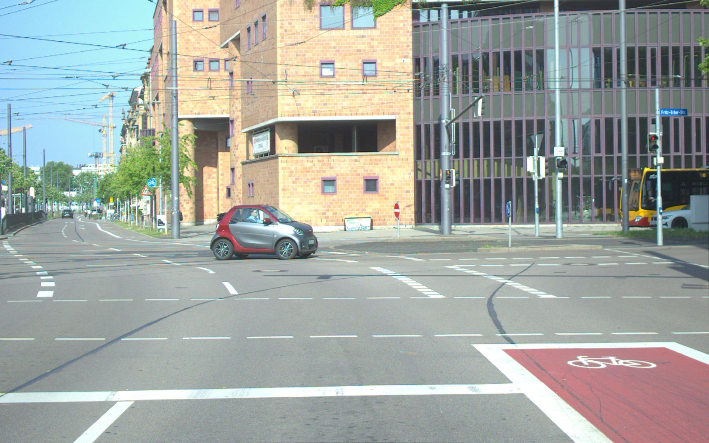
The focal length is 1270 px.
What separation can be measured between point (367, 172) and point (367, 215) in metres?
2.76

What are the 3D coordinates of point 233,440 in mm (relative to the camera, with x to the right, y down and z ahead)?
(-752, 1408, 8015)

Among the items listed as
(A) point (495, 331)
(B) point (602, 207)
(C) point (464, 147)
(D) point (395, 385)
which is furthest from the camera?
(B) point (602, 207)

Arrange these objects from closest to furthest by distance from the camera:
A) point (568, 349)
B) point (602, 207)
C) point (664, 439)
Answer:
point (664, 439) < point (568, 349) < point (602, 207)

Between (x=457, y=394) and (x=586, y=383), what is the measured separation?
1.26m

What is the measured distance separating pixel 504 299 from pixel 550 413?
11083 millimetres

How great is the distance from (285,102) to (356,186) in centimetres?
651

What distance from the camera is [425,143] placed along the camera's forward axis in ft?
238

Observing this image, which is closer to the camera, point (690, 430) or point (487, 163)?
point (690, 430)

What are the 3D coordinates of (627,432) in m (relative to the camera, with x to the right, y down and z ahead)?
(1.80, 1.41, 8.30)

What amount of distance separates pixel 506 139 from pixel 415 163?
545 cm

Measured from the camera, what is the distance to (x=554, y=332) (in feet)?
49.0

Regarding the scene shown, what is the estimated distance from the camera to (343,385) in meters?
10.4

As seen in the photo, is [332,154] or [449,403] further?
[332,154]

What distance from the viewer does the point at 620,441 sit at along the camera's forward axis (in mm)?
8016

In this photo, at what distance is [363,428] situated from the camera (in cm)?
842

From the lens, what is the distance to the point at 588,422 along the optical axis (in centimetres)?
868

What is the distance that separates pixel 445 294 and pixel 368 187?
51.5 m

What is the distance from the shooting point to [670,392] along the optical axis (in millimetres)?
10098

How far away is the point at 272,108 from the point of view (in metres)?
77.5

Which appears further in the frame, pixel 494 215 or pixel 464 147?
pixel 494 215

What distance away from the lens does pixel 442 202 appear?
7197 centimetres

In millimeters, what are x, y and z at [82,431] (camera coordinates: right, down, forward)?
(-1772, 1404, 8323)
